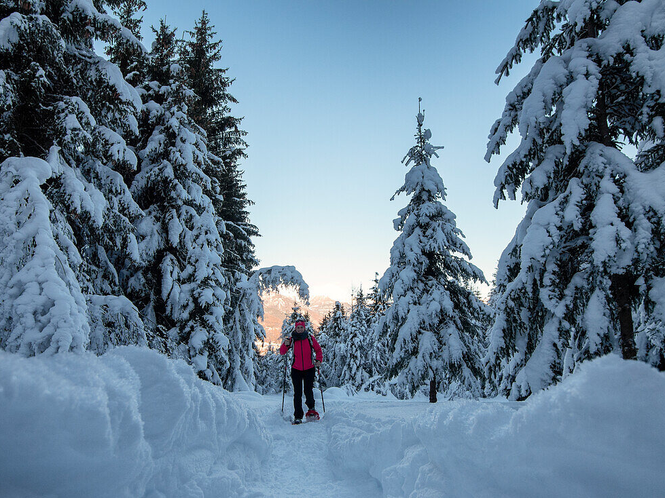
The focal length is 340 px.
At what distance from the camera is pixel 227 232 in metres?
14.9

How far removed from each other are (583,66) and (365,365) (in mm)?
28164

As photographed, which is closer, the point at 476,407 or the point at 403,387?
the point at 476,407

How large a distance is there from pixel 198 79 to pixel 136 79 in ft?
13.0

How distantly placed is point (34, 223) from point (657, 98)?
9.16 metres

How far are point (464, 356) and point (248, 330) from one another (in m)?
8.80

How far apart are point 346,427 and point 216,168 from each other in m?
10.5

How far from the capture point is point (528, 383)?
6.01 m

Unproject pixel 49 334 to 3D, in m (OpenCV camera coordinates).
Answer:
(-3.99, 1.20, 4.68)

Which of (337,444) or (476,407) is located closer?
(476,407)

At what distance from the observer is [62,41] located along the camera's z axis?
631cm

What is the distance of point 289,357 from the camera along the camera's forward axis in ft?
32.2

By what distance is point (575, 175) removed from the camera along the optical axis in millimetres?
5905

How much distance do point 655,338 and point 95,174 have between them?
11456 millimetres

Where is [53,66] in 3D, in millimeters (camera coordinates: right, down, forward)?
(-5653, -3704, 6704)

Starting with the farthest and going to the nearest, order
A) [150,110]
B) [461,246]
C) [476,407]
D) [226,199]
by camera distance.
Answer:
[226,199] > [461,246] > [150,110] > [476,407]

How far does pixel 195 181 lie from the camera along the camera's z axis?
11141 millimetres

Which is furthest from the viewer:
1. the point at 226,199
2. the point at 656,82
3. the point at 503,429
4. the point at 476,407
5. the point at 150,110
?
the point at 226,199

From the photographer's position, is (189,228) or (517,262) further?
(189,228)

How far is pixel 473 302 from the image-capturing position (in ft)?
40.9

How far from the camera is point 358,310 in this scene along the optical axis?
33578 mm

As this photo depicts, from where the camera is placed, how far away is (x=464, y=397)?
1248 centimetres

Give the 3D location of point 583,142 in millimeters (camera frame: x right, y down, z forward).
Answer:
(4070, -1727, 5758)
